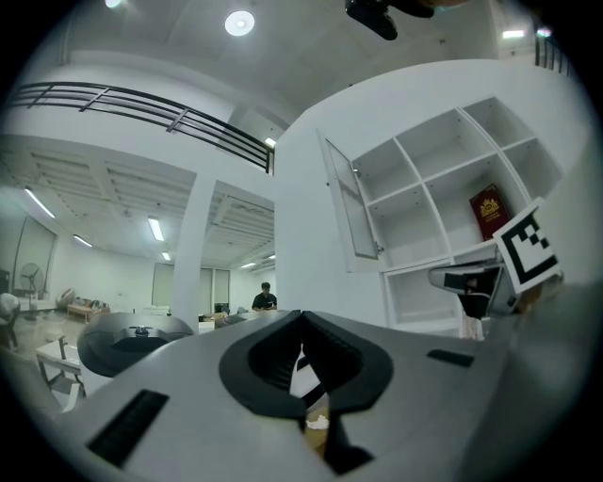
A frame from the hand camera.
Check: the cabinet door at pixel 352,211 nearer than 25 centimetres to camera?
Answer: No
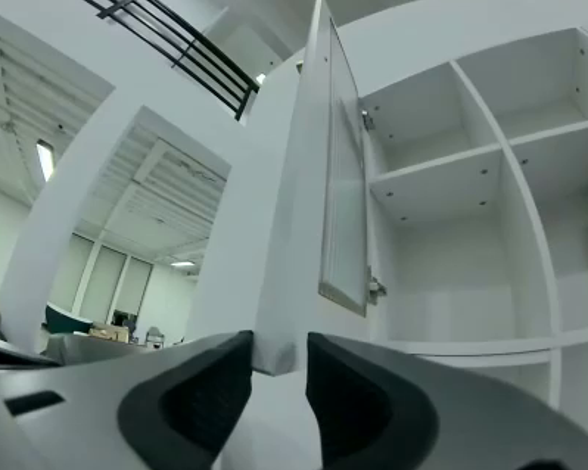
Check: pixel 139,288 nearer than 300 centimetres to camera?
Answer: No
